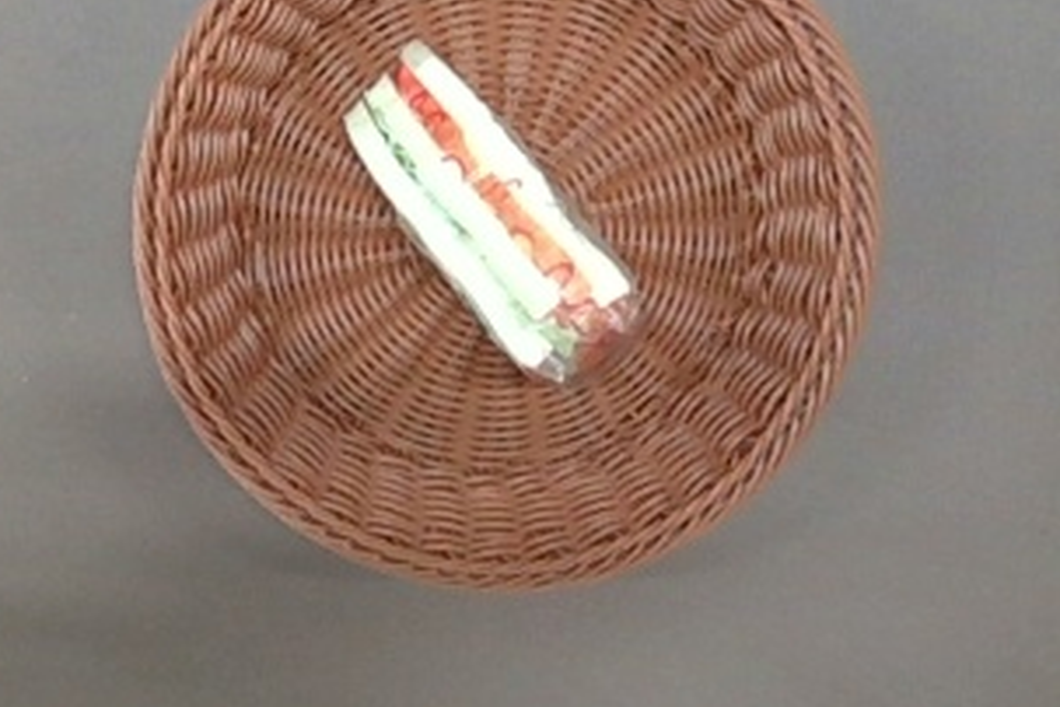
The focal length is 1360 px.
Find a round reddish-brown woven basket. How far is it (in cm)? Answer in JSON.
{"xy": [641, 40], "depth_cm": 55.9}
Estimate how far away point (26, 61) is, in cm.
57.9
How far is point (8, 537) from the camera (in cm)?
62.8
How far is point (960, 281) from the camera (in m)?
0.590
